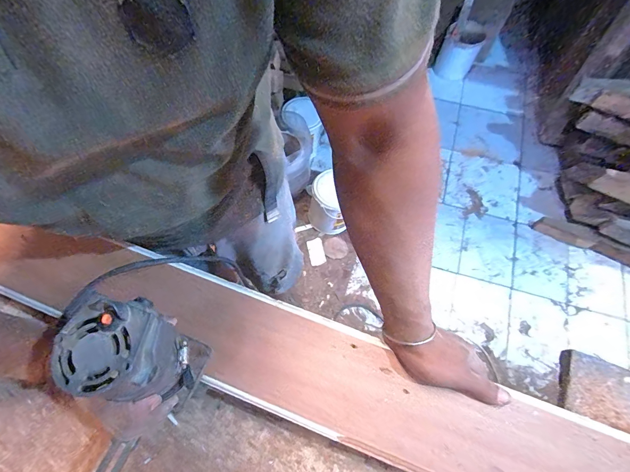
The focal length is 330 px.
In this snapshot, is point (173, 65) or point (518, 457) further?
point (518, 457)

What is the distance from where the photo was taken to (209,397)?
0.439 m

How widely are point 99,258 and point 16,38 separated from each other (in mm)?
360

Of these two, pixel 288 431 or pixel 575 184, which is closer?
pixel 288 431

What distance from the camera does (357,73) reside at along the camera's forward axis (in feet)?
0.708

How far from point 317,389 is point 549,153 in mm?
1665

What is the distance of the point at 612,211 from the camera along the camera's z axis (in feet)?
4.428

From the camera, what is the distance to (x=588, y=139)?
1.445m

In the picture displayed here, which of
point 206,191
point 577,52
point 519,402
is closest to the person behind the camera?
point 206,191

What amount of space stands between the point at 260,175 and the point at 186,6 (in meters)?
0.319

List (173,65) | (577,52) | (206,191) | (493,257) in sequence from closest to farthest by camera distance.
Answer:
(173,65)
(206,191)
(493,257)
(577,52)

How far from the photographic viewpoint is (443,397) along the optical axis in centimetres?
38.9

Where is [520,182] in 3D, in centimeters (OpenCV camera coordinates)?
(91.5, -23.2, 160.6)

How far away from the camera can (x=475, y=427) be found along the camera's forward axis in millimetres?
380

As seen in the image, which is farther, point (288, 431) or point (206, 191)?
point (288, 431)

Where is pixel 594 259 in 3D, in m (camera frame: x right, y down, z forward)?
(1.103, 0.103, 1.418)

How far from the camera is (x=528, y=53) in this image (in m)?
1.853

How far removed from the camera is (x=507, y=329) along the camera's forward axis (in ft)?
4.321

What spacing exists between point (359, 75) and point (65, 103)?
0.570ft

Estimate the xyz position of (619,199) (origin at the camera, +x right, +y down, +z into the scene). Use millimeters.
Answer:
(1060, -122, 1275)

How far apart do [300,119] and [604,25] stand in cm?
134.0

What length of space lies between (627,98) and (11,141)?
1723 millimetres

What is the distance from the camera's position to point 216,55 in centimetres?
19.4
